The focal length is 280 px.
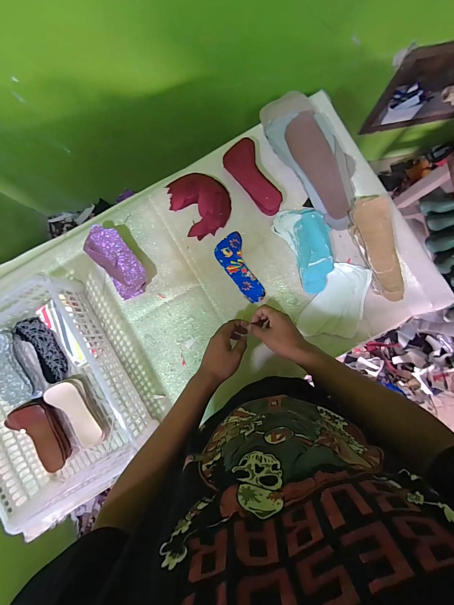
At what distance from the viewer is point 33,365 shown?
2.292ft

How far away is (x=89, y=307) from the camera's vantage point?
0.70 meters

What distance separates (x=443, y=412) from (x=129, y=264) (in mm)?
1524

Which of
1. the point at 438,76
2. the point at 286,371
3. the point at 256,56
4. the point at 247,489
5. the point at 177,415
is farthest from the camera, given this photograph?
the point at 438,76

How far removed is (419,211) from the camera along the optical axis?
1.12 m

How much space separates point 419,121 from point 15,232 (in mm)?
1777

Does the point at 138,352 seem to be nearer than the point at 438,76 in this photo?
Yes

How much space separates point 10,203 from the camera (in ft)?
3.87

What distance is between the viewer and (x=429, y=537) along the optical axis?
7.25 inches

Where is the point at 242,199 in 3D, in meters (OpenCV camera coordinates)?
(0.038, -0.255, 0.687)

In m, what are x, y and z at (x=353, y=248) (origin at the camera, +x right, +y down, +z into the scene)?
(0.309, -0.132, 0.678)

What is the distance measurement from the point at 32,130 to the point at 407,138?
4.801 ft

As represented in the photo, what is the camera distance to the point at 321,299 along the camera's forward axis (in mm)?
665

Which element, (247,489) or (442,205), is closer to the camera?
(247,489)

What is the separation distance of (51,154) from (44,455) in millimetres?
1008

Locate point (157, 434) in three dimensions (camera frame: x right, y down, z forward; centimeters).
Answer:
(-11.2, 21.4, 44.8)

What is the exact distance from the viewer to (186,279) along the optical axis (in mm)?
697

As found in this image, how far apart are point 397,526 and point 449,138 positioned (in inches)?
63.85

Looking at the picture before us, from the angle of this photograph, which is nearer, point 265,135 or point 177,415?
point 177,415

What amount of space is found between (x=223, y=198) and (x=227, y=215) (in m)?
0.04

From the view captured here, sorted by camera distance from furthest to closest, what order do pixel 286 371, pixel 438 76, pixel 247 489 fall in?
pixel 438 76
pixel 286 371
pixel 247 489

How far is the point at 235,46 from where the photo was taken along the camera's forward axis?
0.79m

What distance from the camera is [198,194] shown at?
0.69 m
